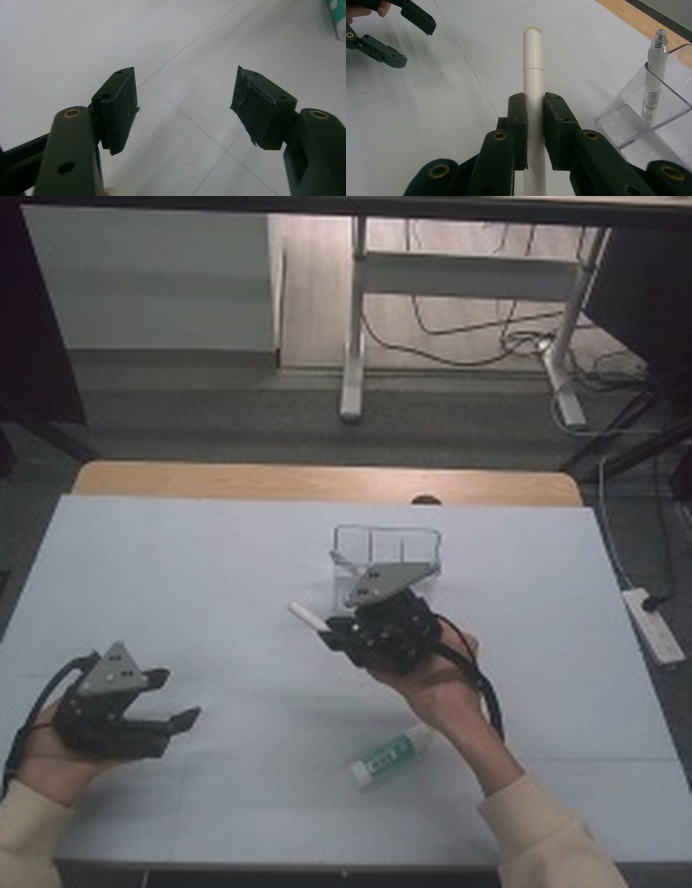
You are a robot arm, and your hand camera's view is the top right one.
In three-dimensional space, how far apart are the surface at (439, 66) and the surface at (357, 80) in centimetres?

A straight line from the surface at (439, 66) to the surface at (357, 80) would be 10.8 cm long.

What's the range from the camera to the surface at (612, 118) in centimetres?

Measured from the camera, the surface at (612, 118) is 19.5 cm away.

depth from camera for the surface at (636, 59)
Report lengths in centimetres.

The range from the camera to the surface at (636, 59) is 28.3 cm.

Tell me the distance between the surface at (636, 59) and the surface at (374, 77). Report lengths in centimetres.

The distance of the surface at (636, 59) from the surface at (374, 77) is about 39.2 cm.

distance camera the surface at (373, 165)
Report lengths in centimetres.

Along the camera's viewing axis, the surface at (373, 165) is 18.5 cm out.

